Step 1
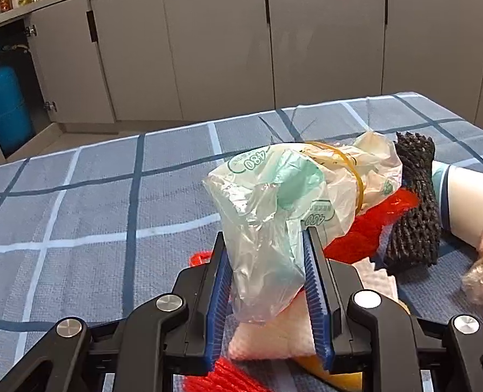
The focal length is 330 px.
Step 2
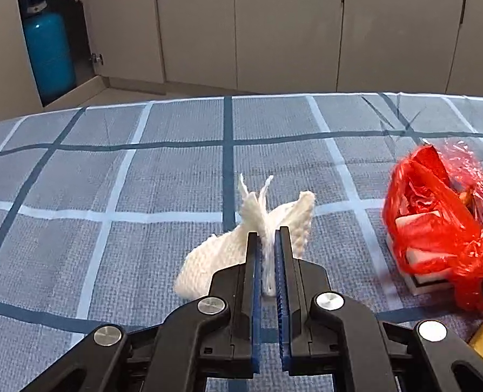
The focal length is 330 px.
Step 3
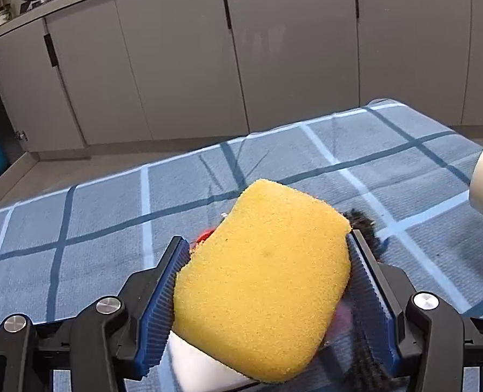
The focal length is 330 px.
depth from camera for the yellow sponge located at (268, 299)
about 4.0 inches
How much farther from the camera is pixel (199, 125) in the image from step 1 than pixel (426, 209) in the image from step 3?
8.0 inches
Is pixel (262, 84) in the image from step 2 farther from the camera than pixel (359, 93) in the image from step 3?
yep
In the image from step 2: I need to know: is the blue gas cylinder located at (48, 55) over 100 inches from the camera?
nope
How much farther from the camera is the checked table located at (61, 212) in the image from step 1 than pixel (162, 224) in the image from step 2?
3.6 inches
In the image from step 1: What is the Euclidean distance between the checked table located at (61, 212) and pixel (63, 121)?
about 62.3 inches
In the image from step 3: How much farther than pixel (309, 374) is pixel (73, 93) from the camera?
about 43.7 inches
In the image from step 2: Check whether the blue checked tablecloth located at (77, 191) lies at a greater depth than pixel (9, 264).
yep
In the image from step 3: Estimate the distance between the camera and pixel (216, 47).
about 42.3 inches
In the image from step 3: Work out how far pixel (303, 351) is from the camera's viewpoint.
about 3.6 inches
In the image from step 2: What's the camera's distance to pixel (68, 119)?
about 15.7 inches
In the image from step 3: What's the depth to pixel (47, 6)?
about 41.0 inches
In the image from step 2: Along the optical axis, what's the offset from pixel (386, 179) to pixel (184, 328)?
about -8.2 inches
